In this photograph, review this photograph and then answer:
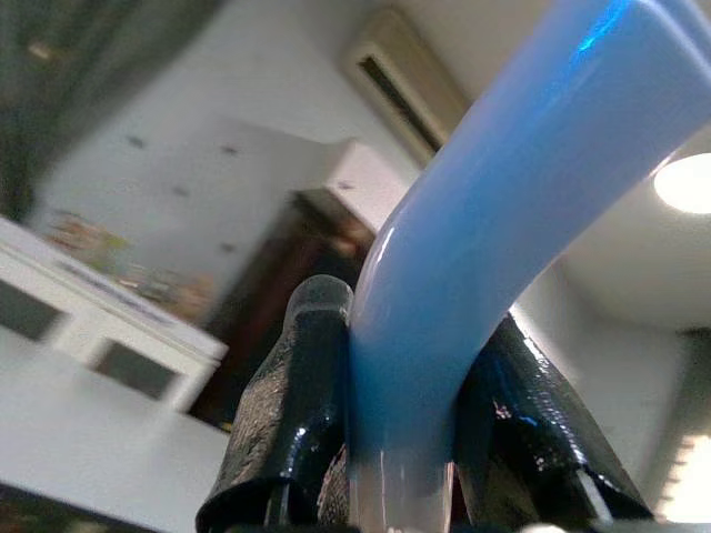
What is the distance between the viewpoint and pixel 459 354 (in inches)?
2.58

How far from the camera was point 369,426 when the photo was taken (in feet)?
0.238

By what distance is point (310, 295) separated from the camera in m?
0.084

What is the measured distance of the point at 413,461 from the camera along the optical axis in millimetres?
74

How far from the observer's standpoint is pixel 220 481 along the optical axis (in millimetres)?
58

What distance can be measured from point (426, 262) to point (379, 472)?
0.038 m

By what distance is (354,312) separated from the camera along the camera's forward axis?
0.233 feet

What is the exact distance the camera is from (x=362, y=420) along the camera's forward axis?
7.2 cm

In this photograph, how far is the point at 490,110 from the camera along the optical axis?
0.200ft

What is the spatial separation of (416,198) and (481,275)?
0.014 metres

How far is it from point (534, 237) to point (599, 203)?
0.010 metres

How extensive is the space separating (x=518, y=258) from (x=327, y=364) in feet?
0.099

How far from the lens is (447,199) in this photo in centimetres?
6.1

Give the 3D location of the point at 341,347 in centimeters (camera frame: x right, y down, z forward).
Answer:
(-0.2, 1.3, 6.7)

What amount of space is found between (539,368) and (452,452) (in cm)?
2.3

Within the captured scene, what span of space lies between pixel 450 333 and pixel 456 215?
1.7cm

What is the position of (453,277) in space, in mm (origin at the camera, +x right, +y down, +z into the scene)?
(14, 2, 61)

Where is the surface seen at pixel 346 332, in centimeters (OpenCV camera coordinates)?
(-0.1, 1.1, 7.0)
